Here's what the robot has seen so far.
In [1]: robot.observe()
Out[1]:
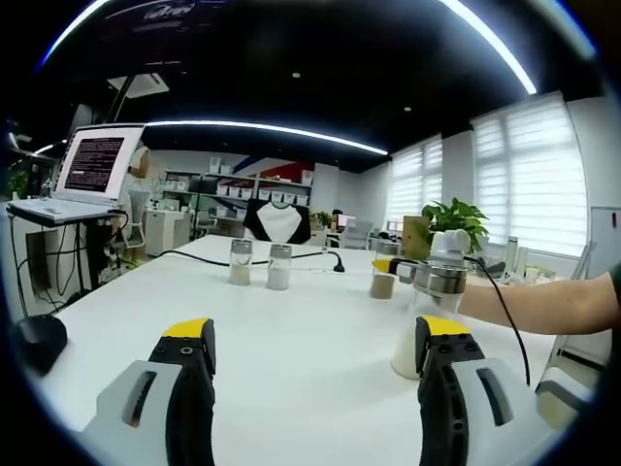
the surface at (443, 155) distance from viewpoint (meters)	2.6
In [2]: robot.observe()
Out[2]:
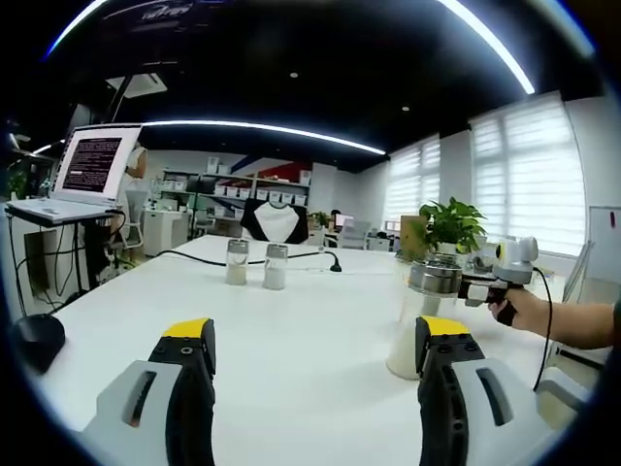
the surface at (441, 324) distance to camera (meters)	0.1
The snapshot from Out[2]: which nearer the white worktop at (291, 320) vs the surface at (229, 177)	white worktop at (291, 320)
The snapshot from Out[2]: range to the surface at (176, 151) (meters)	4.3
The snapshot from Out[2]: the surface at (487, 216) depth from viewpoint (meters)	1.9
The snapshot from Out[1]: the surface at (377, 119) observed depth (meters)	3.1
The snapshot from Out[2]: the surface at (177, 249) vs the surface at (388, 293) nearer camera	surface at (388, 293)
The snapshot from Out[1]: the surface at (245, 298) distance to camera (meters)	0.3
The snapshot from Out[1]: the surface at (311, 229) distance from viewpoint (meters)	3.1
